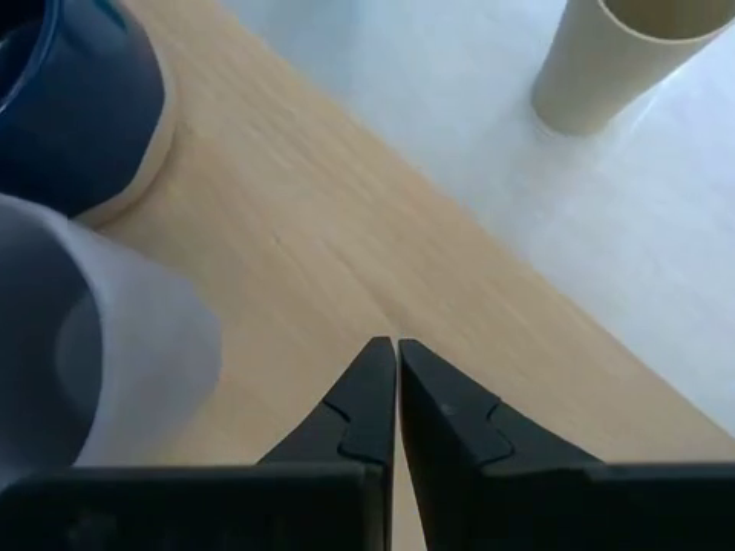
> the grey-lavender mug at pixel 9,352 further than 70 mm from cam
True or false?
true
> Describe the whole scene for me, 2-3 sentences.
A light wood surface runs diagonally across the view next to a pale whitish surface. A dark blue cup-like container and a grey-lavender one are on the left, and a beige cup-like container stands at the upper right. The black gripper jaws come in from the bottom of the frame.
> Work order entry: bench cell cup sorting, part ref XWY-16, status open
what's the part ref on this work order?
The part ref is XWY-16.
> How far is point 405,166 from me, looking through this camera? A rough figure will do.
about 208 mm
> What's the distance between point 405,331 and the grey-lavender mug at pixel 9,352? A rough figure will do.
about 143 mm
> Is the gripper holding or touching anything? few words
Nothing held, jaws look closed.
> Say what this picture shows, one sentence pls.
A wrist-camera view of a dark two-jaw gripper above a light wooden surface, with cup-like containers around the edges of the frame.
